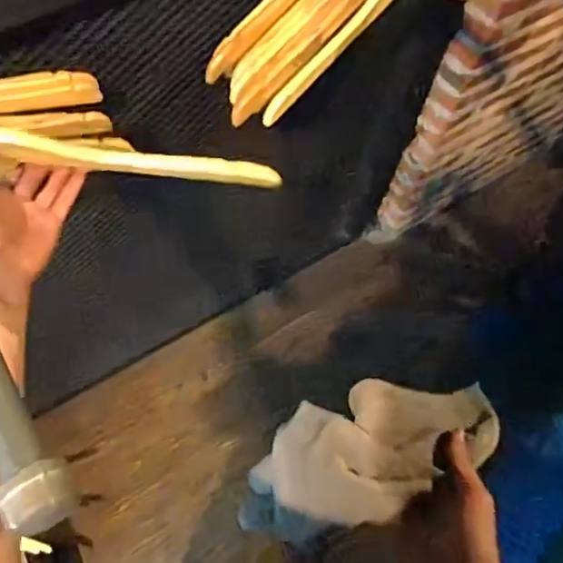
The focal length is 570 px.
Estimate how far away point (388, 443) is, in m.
0.532
